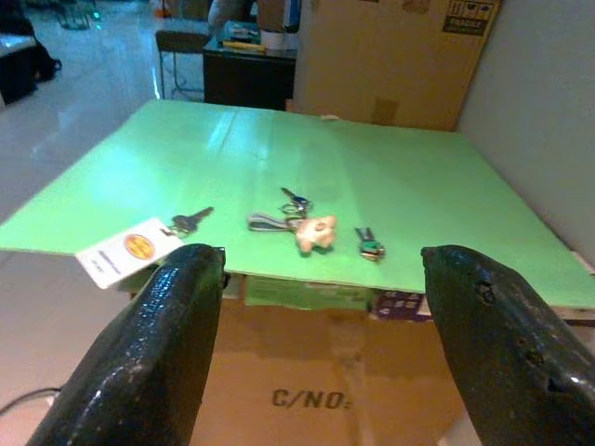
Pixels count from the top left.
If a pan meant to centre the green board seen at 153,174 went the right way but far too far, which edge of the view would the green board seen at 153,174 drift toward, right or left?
right
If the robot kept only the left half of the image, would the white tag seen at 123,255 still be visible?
yes
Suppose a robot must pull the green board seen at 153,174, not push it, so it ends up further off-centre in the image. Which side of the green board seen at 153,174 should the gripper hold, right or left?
left
